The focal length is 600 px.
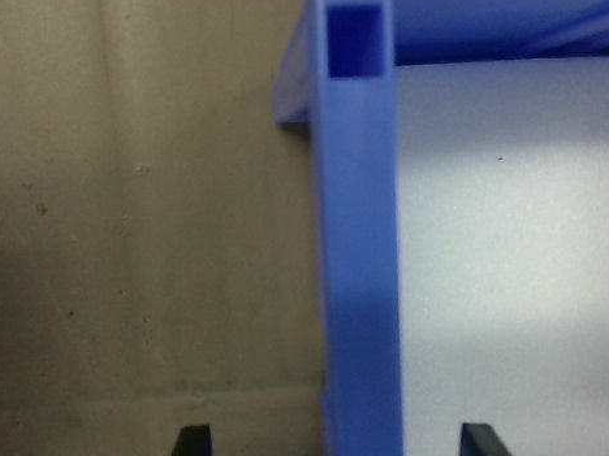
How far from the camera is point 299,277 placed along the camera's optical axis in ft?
0.75

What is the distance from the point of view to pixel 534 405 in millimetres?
226

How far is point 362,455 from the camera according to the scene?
0.10m

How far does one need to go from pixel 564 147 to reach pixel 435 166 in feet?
0.15

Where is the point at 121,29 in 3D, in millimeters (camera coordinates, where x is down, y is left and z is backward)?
(-70, 65, -212)

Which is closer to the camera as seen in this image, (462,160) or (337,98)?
(337,98)

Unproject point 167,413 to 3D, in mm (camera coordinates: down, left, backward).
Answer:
(72, 53, -232)

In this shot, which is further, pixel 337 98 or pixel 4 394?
pixel 4 394

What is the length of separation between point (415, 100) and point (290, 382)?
11.6cm

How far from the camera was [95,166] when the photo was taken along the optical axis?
0.714 ft

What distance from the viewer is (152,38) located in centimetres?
21.4

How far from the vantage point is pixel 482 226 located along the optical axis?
21.8 centimetres

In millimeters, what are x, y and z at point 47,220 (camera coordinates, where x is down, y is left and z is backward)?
(-3, 94, -219)

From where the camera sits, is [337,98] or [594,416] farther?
[594,416]

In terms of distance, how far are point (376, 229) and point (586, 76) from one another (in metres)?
0.16

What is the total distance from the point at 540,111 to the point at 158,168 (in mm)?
139

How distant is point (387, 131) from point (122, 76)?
0.15 metres

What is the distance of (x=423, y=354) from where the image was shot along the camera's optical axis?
220mm

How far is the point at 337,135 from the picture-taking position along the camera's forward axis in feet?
0.28

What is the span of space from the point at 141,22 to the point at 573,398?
8.28 inches

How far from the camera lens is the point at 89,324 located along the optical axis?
0.738 ft
